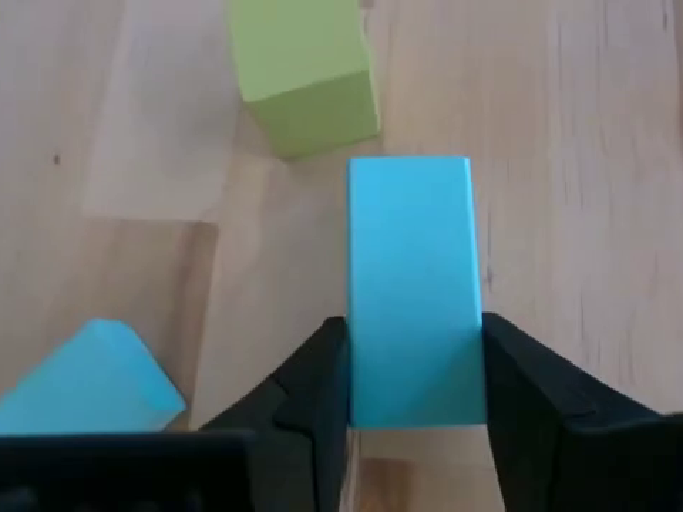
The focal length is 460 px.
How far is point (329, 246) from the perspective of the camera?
118 millimetres

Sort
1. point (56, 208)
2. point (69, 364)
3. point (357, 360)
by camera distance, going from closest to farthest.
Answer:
point (357, 360) < point (69, 364) < point (56, 208)

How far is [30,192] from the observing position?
137mm

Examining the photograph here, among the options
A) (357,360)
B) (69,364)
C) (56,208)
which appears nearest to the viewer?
(357,360)

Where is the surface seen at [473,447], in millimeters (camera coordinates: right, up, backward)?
(30, -43, -101)

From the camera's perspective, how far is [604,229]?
0.351 feet

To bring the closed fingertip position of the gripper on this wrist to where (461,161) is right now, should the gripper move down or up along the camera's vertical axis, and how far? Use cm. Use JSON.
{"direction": "up", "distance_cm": 3.9}

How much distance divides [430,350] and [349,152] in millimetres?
59

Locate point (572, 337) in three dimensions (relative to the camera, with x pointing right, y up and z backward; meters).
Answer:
(0.053, -0.019, -0.103)

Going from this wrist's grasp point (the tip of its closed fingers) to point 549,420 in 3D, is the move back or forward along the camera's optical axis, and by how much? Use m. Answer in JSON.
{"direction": "back", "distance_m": 0.048}

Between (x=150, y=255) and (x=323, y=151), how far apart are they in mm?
54

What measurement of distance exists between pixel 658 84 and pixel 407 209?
77 mm

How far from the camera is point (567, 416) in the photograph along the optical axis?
0.195 feet

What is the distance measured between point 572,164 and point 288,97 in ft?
0.233

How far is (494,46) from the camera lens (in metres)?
0.123

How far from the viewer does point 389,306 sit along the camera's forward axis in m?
0.091

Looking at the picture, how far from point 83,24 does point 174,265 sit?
8.7 centimetres

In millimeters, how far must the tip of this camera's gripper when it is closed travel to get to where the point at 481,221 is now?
33

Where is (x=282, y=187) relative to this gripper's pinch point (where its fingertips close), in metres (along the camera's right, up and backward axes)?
(-0.032, 0.037, -0.015)

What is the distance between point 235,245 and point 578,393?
87 millimetres

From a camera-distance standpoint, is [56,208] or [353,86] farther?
[56,208]

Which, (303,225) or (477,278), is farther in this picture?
(303,225)

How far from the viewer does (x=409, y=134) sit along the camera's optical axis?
0.397 feet

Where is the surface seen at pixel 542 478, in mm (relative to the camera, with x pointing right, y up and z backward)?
(28, -31, -62)

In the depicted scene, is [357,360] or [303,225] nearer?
[357,360]

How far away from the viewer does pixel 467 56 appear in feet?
0.405

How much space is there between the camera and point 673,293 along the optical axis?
10.1 cm
